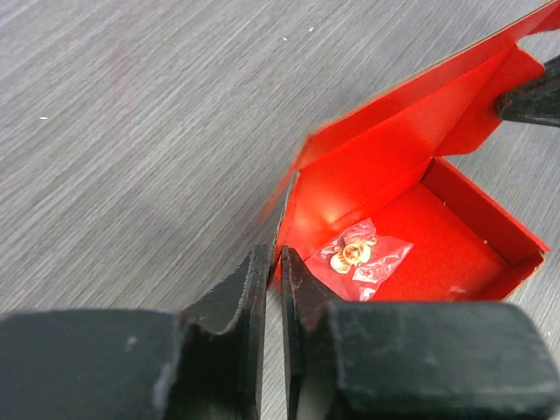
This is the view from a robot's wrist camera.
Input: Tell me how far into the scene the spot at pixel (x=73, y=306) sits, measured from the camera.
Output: 0.171 m
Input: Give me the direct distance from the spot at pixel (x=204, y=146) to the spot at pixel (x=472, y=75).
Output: 0.140 m
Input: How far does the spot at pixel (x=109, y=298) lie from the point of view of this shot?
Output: 0.176 m
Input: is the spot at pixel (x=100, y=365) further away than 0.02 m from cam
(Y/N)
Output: Y
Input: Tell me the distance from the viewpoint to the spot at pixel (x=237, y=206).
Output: 0.200 m
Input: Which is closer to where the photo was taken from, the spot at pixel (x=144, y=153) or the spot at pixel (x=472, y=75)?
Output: The spot at pixel (x=472, y=75)
